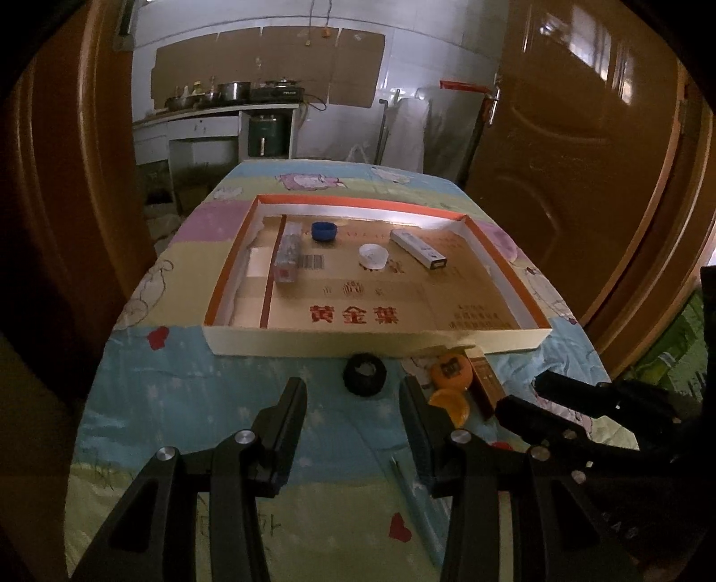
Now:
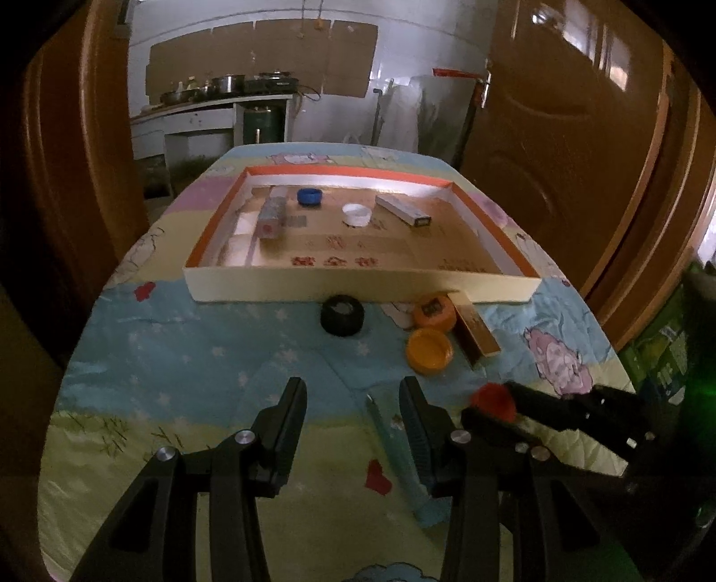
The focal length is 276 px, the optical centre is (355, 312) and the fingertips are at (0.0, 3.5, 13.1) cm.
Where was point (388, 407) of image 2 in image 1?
[410, 469]
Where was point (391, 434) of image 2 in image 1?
[414, 493]
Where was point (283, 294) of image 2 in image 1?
[306, 351]
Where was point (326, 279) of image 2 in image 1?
[349, 338]
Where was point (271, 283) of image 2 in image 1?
[294, 341]
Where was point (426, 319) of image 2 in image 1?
[445, 380]
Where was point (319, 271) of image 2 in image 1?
[341, 330]
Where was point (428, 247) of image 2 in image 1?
[444, 293]
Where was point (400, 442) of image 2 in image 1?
[421, 500]
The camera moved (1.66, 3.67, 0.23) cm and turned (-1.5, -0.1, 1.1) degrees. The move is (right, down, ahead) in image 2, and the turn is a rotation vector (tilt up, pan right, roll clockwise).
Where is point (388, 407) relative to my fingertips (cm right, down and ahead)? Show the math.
Match in image 1: (410, 469)
Lens distortion: too large to triangulate
Depth by eye ≈ 14.0 cm
Right of the camera ≈ 1.8 cm
Down from the camera ≈ 5.0 cm
From the fingertips = (right, down, depth) - fingertips = (1.8, 5.0, 14.0) - (0.0, 3.5, 13.1) = (1.8, 1.5, 0.9) cm
Would the fingertips close on that exact spot? maybe
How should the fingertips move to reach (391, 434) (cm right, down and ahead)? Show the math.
Match in image 1: (414, 493)
Lens distortion: too large to triangulate
Depth by eye ≈ 12.9 cm
Right of the camera ≈ 1.9 cm
Down from the camera ≈ 6.2 cm
From the fingertips = (right, down, depth) - fingertips = (1.9, 6.2, 12.9) - (0.0, 3.5, 13.1) = (1.9, 2.7, -0.2) cm
Would the fingertips close on that exact spot? no
